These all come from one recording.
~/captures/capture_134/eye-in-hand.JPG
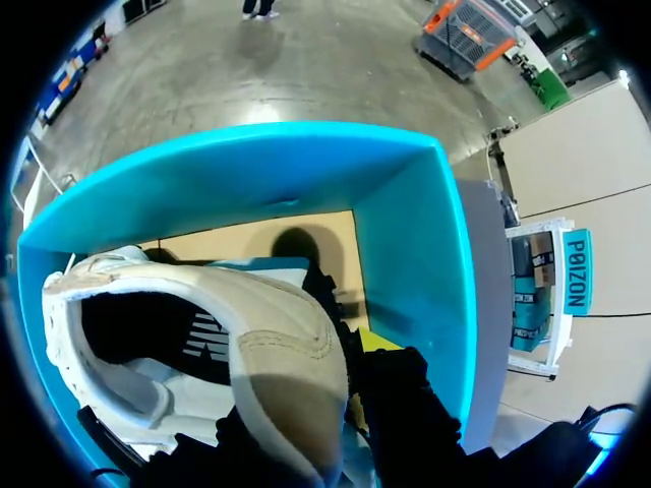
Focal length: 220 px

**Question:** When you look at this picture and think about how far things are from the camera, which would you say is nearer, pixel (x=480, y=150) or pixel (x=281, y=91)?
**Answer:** pixel (x=281, y=91)

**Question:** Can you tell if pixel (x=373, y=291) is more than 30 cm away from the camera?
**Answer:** no

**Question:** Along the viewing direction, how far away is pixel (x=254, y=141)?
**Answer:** 7.5 cm

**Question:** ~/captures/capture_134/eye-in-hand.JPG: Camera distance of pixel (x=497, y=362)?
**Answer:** 29.4 cm

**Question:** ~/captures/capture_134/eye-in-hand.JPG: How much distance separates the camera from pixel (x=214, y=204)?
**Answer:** 12.8 cm

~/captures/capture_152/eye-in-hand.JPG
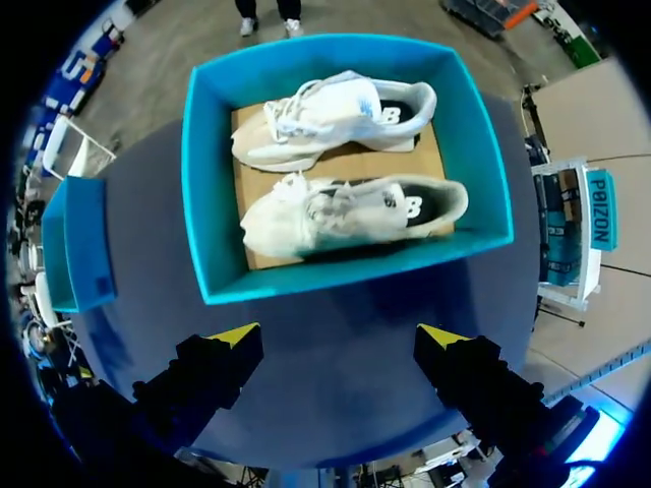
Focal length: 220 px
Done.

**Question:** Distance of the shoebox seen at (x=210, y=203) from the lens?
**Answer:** 21.7 cm

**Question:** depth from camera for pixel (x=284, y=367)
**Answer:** 34.5 cm

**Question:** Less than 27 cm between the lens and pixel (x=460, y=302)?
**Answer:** no

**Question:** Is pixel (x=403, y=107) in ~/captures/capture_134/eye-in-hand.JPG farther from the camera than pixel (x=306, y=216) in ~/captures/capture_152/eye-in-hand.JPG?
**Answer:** yes

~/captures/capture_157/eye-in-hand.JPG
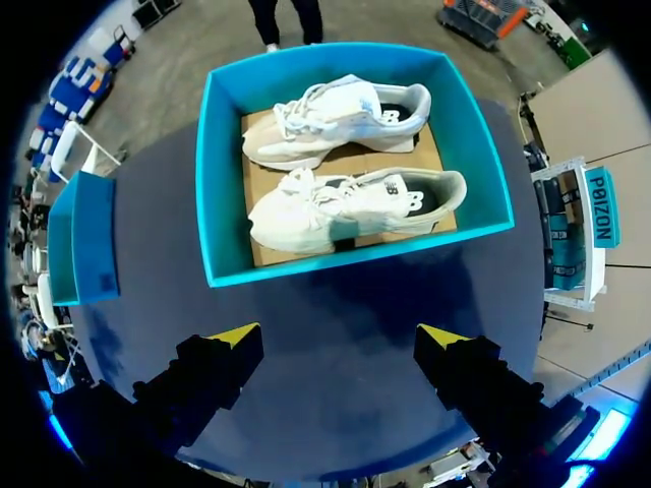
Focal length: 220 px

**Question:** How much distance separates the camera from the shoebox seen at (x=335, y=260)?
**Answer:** 19.6 cm

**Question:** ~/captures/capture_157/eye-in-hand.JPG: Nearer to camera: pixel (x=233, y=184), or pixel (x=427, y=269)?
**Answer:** pixel (x=233, y=184)

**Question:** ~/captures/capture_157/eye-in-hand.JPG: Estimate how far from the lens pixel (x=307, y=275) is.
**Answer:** 33.3 cm

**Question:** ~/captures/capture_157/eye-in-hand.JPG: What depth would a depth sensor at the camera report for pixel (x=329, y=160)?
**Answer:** 33.0 cm

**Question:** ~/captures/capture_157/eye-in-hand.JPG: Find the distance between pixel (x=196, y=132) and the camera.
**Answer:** 31.6 cm

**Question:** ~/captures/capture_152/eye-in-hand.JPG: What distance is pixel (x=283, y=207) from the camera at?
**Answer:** 24.3 cm

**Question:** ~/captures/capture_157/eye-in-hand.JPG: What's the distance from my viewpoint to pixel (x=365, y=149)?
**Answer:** 33.3 cm

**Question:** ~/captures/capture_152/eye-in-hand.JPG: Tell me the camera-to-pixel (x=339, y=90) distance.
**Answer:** 20.1 cm

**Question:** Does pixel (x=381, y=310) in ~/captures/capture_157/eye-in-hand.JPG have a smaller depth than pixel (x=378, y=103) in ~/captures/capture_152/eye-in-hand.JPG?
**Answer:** no

